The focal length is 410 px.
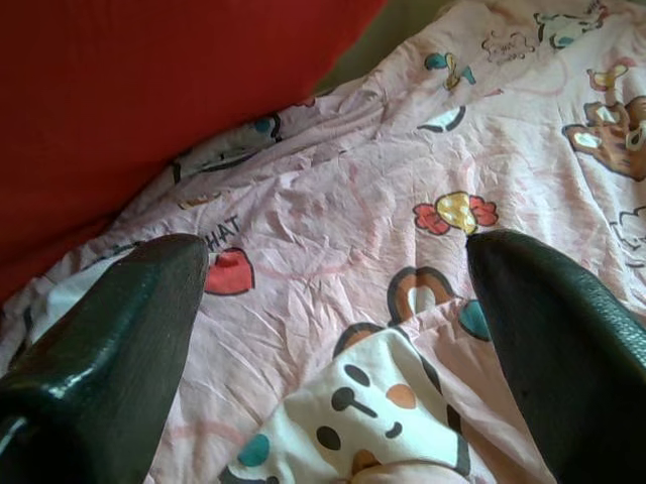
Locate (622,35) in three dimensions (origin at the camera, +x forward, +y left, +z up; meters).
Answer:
(0.851, -0.648, 0.431)

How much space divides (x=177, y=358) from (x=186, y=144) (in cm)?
53.1

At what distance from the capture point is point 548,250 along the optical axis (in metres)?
0.079

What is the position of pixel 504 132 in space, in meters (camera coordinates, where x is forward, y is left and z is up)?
(0.619, -0.287, 0.163)

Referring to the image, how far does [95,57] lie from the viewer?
0.301m

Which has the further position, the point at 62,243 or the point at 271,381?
the point at 62,243

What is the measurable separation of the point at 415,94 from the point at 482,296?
649 mm

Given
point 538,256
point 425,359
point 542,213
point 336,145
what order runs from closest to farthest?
point 538,256
point 425,359
point 542,213
point 336,145

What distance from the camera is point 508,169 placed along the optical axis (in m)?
0.564

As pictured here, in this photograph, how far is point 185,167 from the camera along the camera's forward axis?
0.630m

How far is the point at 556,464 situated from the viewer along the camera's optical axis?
0.071 m

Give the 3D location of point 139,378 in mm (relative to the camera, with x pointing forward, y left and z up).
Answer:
(65, 29, -23)

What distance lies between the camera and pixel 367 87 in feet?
2.285

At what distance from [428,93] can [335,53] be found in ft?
0.653

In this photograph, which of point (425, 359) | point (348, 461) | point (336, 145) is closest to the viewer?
point (348, 461)

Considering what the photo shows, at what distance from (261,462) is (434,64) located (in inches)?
27.51

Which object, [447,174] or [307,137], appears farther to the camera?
[307,137]

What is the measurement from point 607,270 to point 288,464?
40.1 centimetres

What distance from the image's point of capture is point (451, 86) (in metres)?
0.711

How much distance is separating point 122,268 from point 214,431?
0.325 meters

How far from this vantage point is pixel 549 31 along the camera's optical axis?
34.34 inches

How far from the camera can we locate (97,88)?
32.7cm

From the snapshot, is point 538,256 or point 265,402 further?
point 265,402
